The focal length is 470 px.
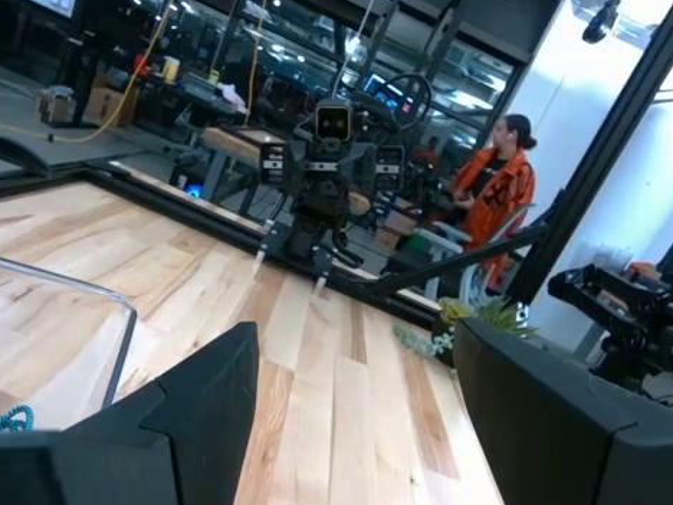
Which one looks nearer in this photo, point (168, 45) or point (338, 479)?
point (338, 479)

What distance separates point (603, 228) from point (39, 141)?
454.2 cm

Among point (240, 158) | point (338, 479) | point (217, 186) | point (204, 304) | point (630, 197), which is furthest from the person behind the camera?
point (630, 197)

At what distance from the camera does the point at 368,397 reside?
502 millimetres

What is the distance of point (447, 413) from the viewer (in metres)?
0.547

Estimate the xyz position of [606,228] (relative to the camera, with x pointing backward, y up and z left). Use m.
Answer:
(-3.829, 0.195, -2.158)

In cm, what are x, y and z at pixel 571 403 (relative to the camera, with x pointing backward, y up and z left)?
(-6.7, -2.2, -3.3)

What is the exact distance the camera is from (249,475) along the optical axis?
12.83 inches

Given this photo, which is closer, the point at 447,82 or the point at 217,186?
the point at 217,186

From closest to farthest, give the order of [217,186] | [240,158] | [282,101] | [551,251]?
[551,251]
[240,158]
[217,186]
[282,101]

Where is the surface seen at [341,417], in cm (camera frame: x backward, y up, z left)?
(-44.3, -15.8, -0.4)

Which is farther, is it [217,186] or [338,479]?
[217,186]

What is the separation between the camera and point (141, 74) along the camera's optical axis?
3710 mm

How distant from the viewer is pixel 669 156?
12.051 feet

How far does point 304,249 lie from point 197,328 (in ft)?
1.048

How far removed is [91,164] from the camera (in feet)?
2.532

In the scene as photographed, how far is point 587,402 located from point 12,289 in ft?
1.527

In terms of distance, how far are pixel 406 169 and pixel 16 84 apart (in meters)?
5.507

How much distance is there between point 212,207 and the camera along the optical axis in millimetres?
894

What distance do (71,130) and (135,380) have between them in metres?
4.635

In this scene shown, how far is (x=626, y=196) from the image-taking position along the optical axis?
3776mm

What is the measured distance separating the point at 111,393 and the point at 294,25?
4379 millimetres

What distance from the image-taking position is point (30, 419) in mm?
280
